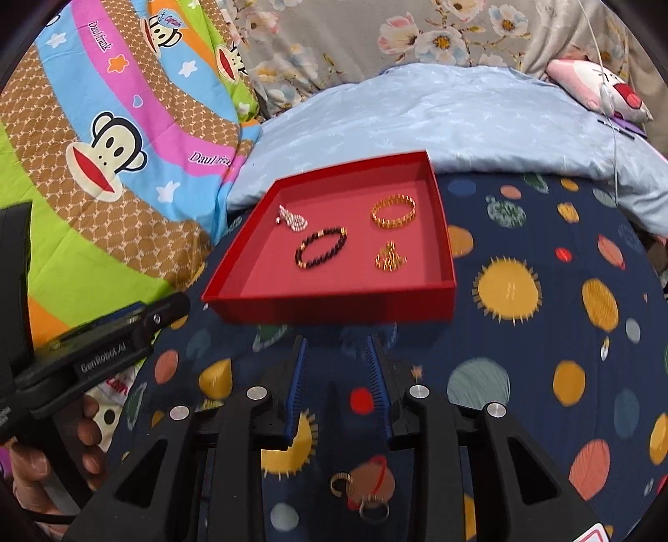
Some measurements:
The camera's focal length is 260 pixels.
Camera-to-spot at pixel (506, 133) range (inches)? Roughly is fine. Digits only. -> 13
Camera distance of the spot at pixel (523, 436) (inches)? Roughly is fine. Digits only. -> 2
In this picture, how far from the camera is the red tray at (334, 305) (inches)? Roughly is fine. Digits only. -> 8
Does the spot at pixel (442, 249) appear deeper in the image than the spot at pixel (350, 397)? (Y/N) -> Y
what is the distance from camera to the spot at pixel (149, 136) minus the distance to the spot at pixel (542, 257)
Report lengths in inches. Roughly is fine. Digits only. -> 8
